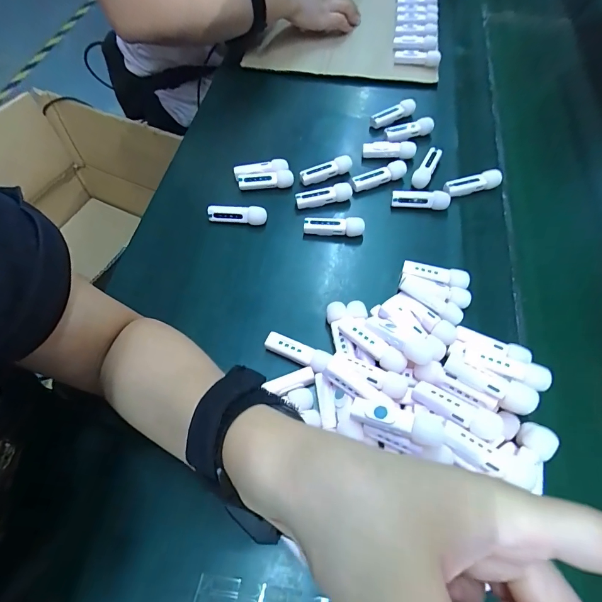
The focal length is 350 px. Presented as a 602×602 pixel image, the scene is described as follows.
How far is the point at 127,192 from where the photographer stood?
0.797 meters

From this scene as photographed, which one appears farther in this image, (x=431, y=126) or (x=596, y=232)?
(x=596, y=232)

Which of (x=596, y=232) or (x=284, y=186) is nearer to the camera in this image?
(x=284, y=186)

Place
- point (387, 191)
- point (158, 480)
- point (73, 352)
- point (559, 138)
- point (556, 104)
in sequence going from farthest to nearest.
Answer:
point (559, 138), point (556, 104), point (387, 191), point (158, 480), point (73, 352)

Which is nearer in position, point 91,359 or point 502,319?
point 91,359

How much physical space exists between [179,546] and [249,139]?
56.7 centimetres

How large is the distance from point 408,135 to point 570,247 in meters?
1.171

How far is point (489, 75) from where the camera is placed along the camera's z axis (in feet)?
1.716

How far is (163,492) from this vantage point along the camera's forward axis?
266 millimetres

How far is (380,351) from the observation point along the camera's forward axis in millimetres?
295

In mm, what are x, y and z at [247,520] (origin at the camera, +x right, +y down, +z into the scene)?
(-40, 166, 267)

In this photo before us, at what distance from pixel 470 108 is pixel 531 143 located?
63.7cm

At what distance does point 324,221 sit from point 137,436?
266 mm

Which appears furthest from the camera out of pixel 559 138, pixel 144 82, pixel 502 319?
pixel 559 138

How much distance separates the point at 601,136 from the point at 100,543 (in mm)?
1259

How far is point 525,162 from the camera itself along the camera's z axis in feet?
3.447

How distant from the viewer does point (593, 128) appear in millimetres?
885

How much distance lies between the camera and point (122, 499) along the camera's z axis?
25.7cm

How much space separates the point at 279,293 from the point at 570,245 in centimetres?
134.7

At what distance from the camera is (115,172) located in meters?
0.753

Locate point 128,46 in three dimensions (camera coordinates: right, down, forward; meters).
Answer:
(-0.303, -0.445, 0.619)

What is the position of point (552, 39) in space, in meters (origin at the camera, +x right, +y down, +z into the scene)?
(0.475, -0.493, 0.668)

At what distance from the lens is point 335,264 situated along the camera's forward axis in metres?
0.373
